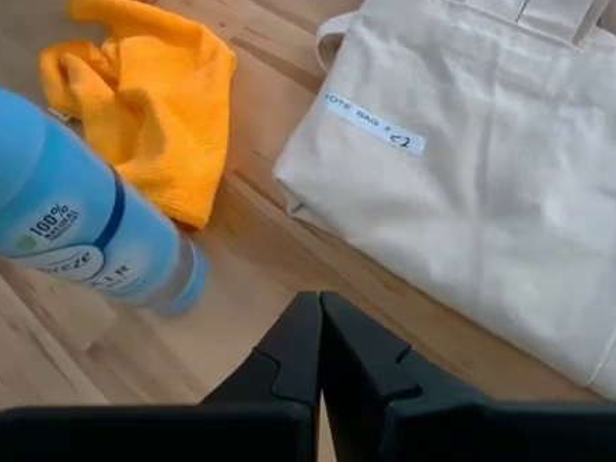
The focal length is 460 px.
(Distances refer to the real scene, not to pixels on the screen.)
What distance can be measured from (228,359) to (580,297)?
0.682 ft

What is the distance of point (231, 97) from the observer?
366 millimetres

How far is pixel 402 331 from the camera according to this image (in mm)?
289

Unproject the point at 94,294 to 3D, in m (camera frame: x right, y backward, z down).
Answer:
(-0.157, -0.322, 0.047)

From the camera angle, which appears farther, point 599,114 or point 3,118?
point 599,114

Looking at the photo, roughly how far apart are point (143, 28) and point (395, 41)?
0.217m

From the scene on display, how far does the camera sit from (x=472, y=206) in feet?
0.912

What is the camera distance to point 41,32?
1.375 feet

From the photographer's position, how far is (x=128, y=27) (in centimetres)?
37.9

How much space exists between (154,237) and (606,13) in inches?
12.21

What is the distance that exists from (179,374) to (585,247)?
255 mm

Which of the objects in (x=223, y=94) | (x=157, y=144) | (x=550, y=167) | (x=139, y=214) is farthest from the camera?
(x=223, y=94)

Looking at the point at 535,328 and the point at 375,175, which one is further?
the point at 375,175

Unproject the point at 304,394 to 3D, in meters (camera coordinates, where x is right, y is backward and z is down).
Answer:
(-0.001, -0.061, 0.022)

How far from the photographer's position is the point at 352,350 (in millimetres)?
75

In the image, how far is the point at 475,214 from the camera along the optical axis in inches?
10.87

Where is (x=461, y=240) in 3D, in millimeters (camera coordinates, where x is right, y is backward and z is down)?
(90, -273, 5)

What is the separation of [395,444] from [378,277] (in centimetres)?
24.8

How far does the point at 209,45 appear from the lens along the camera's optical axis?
1.177 ft

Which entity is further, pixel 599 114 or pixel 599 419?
pixel 599 114

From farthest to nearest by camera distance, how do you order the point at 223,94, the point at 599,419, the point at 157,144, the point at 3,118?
the point at 223,94, the point at 157,144, the point at 3,118, the point at 599,419

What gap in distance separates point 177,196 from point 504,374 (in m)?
0.226

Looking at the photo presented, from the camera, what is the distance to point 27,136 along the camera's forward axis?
14.6 cm
